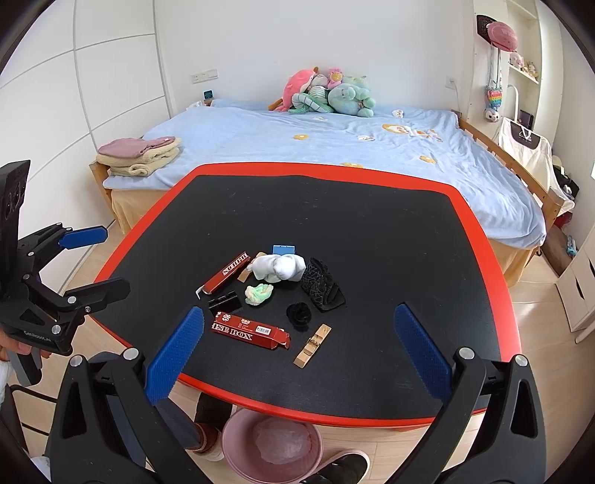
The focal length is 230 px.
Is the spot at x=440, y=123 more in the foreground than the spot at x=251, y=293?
No.
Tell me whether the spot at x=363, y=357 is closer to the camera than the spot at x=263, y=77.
Yes.
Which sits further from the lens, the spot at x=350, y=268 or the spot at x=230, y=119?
The spot at x=230, y=119.
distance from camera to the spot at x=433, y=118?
114.1 cm.
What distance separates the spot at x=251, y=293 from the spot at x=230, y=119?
118.5 cm.
